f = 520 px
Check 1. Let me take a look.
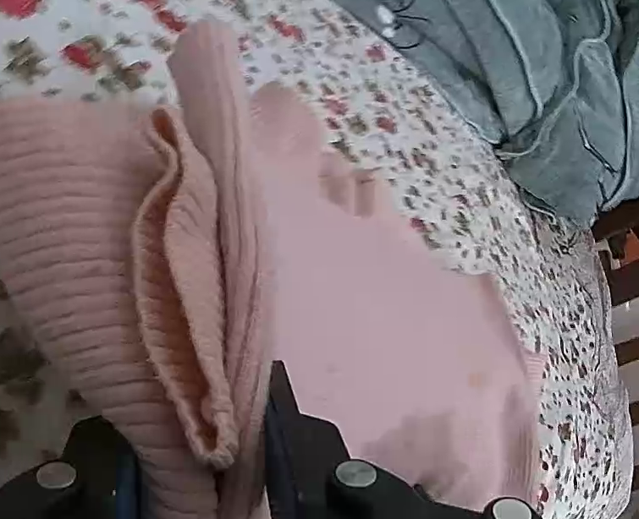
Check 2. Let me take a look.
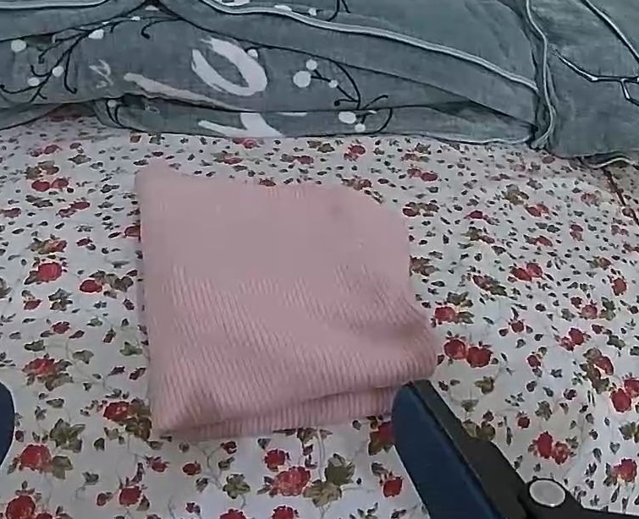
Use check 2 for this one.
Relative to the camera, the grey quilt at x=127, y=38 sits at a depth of 55 centimetres.
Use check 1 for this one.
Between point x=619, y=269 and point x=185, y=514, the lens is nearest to point x=185, y=514.
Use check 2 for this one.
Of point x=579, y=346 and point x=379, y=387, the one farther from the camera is point x=579, y=346.
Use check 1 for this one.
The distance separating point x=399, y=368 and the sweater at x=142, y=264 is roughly 19 centimetres.
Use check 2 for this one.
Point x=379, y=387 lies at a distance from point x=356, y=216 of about 16 centimetres.
